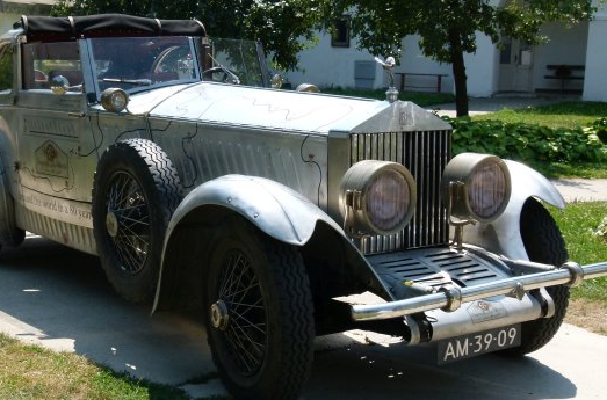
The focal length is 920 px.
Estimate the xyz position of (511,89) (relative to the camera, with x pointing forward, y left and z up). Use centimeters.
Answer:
(2588, -582, 309)

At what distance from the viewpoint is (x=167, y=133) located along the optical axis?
18.2 feet

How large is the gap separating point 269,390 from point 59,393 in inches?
43.2

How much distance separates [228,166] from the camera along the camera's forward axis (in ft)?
17.0

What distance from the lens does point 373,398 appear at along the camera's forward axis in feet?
15.2

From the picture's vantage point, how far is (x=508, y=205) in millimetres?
5011

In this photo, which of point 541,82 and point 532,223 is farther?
point 541,82

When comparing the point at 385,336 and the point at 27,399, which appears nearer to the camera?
the point at 27,399

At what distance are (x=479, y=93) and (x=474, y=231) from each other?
19574mm

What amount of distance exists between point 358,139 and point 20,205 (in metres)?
3.27

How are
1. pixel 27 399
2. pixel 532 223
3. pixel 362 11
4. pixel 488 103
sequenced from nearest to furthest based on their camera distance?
pixel 27 399, pixel 532 223, pixel 362 11, pixel 488 103

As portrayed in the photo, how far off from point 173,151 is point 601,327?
9.49 ft

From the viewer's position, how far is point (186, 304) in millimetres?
4985

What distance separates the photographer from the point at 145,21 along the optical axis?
6568mm

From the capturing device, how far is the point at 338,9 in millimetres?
13634

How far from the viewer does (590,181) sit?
11319mm

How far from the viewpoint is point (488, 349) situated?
4429mm

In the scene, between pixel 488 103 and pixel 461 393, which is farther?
pixel 488 103

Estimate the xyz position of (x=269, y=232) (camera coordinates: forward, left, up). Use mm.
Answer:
(3995, 146, -141)

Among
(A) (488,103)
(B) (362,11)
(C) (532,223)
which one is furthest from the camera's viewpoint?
(A) (488,103)

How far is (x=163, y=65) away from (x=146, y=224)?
5.39 feet

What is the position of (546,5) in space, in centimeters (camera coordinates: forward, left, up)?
(1290, -339, 272)

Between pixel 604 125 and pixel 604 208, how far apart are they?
15.2ft
